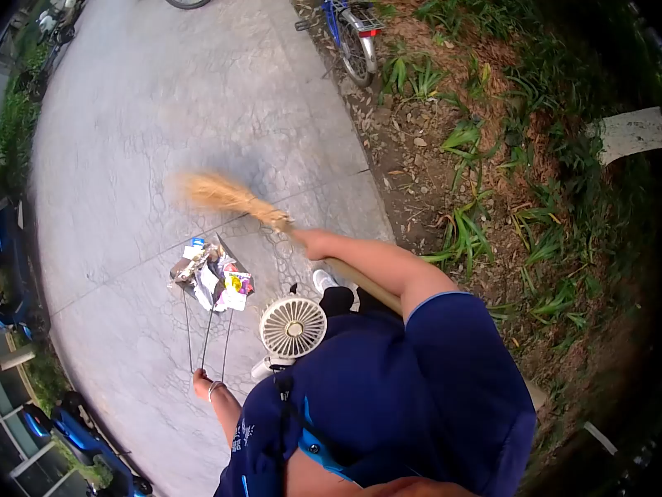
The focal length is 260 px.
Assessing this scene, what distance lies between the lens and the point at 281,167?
1296 millimetres

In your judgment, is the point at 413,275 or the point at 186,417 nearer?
the point at 413,275

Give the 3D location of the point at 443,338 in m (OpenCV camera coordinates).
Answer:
(0.118, 0.093, 0.237)

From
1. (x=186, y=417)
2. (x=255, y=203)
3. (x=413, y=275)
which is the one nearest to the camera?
(x=413, y=275)

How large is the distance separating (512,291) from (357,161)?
1.229 metres

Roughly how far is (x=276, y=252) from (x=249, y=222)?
8.68 inches

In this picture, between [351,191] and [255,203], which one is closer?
[255,203]

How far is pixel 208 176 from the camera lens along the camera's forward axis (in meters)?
1.081

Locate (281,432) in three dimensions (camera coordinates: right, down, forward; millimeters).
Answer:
(-50, 188, 208)

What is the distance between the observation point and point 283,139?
1.277 m

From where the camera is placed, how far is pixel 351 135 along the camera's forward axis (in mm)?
1278

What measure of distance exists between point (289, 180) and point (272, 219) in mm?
627

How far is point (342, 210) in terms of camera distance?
1.311 metres

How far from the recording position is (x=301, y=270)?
1315 millimetres

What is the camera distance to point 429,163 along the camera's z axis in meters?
1.287

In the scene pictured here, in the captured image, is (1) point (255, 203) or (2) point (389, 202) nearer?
(1) point (255, 203)

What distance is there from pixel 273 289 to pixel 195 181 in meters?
0.705

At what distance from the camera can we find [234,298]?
3.121ft

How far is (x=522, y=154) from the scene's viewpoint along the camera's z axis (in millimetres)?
1125

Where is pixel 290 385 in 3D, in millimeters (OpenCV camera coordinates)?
(-48, 165, 276)

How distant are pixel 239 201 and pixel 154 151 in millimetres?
979

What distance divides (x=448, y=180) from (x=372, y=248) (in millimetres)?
1067

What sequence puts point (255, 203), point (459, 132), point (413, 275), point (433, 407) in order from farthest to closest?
point (459, 132) → point (255, 203) → point (413, 275) → point (433, 407)
